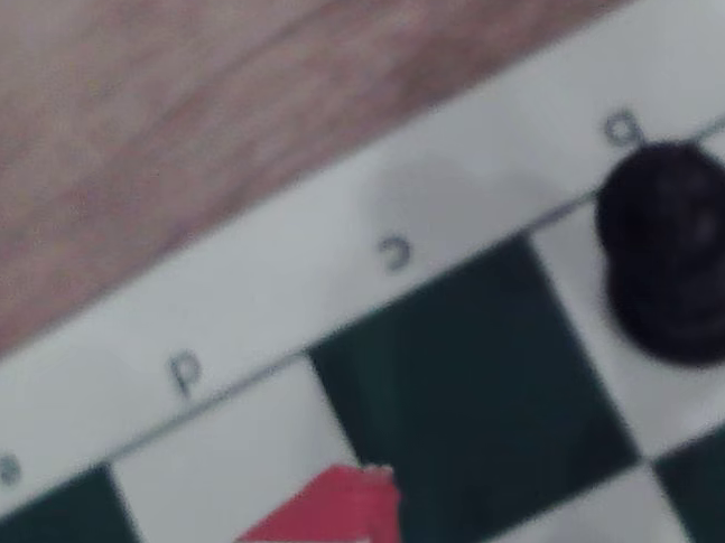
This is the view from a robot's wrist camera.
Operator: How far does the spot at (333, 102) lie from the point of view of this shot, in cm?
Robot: Its depth is about 21 cm.
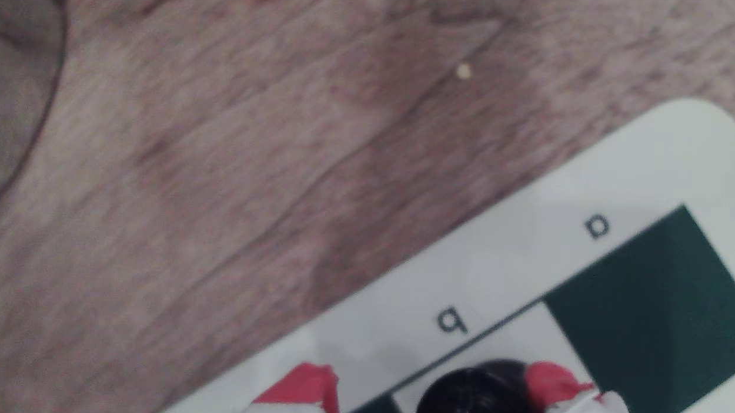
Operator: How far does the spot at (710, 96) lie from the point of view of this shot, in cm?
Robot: Its depth is about 15 cm.
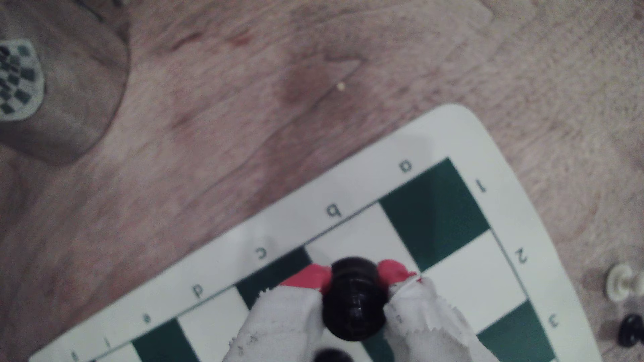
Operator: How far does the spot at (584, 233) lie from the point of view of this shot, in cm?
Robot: Its depth is about 16 cm.
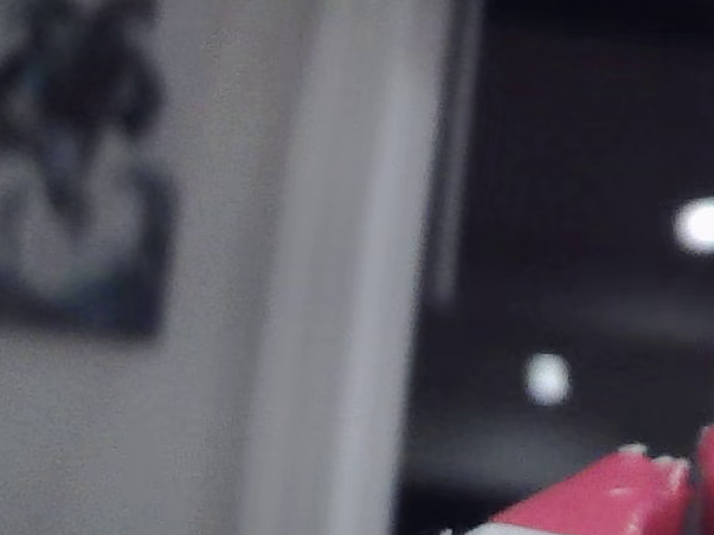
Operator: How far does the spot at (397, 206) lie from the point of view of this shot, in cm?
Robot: Its depth is about 139 cm.
